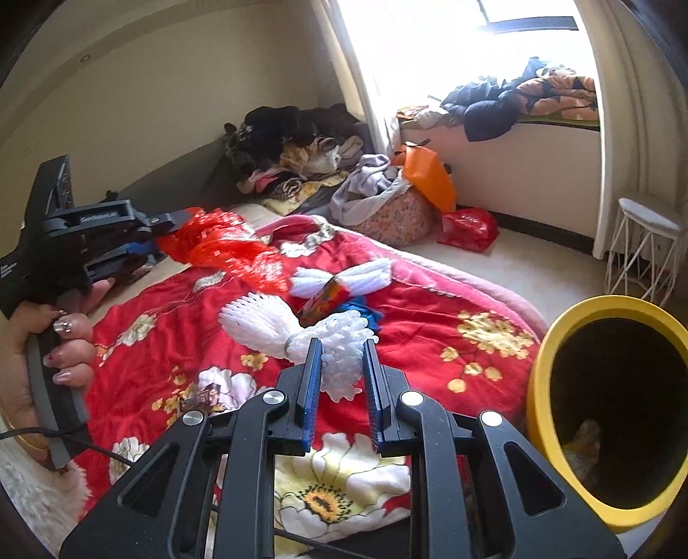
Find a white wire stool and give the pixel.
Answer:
[645, 240]

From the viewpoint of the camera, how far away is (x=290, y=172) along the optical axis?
1.66 metres

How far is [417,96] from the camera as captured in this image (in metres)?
1.62

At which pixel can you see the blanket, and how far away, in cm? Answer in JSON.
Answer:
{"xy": [430, 336], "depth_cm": 28.2}

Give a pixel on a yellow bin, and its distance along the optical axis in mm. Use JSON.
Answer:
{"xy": [554, 344], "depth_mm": 192}

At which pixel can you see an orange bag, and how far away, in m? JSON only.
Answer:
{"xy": [430, 176], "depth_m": 1.339}

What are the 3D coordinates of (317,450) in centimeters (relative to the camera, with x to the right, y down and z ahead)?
(-2.2, 14.9, 20.0)

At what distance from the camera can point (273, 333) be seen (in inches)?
6.77

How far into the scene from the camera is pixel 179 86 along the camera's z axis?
1549 millimetres

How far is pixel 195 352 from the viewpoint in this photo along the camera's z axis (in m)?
0.36

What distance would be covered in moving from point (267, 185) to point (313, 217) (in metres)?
1.01

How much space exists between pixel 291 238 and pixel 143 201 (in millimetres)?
1805

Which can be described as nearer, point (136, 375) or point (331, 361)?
point (331, 361)

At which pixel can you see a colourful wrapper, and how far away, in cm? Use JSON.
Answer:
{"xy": [325, 296], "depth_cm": 31.7}

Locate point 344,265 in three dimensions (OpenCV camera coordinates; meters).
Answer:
(0.003, -0.028, 0.448)

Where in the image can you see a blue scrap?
[366, 310]

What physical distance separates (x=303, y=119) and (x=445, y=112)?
913mm

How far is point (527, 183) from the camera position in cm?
108.5

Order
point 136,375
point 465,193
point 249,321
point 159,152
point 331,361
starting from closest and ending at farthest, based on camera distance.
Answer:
1. point 331,361
2. point 249,321
3. point 136,375
4. point 465,193
5. point 159,152

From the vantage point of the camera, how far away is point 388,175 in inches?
57.06

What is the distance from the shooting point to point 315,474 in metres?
0.17

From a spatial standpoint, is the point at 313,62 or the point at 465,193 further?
the point at 313,62

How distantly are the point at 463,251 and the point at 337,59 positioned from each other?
1.62m
